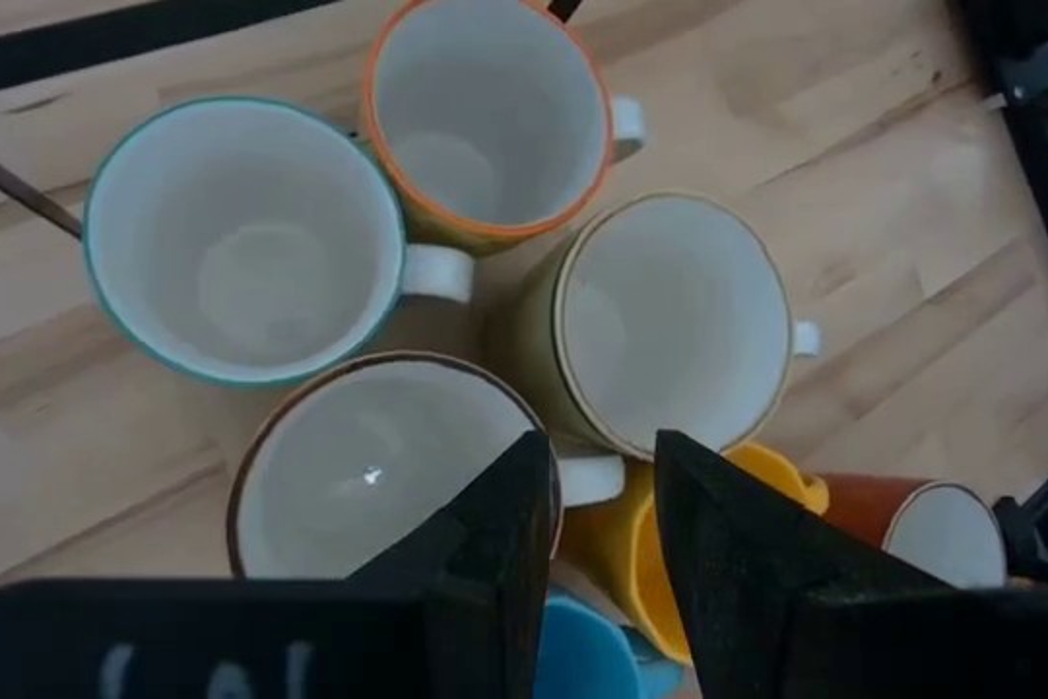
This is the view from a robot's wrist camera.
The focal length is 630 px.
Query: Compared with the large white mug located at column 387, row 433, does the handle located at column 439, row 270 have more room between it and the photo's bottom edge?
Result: yes
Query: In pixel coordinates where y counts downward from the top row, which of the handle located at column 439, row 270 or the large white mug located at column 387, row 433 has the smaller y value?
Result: the handle
